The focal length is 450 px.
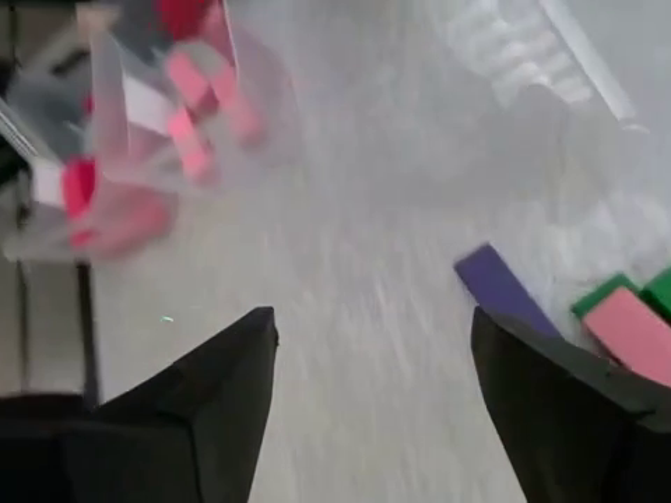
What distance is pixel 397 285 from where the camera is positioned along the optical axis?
29.3cm

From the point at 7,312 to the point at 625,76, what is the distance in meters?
2.425

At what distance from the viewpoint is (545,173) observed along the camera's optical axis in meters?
0.260

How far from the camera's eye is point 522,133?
0.271 m

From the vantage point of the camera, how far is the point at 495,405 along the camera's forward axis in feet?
0.303

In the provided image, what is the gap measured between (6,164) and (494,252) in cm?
61.1

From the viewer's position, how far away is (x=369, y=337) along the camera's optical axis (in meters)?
0.296

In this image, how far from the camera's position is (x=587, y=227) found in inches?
9.62

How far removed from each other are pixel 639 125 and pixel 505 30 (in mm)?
103

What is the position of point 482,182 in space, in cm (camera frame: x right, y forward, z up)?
(9.0, 27.8, 4.2)

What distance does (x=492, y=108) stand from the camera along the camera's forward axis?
0.284 meters

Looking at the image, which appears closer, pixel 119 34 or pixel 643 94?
pixel 643 94

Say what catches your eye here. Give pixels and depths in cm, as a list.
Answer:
- pink block [666, 355]: 19.3 cm
- purple block [505, 292]: 24.6 cm

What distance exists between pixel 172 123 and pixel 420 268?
268mm

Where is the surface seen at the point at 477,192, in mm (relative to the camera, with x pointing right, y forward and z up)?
(87, 278, 36)

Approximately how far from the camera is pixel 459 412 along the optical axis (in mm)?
260

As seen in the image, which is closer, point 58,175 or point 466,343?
point 466,343
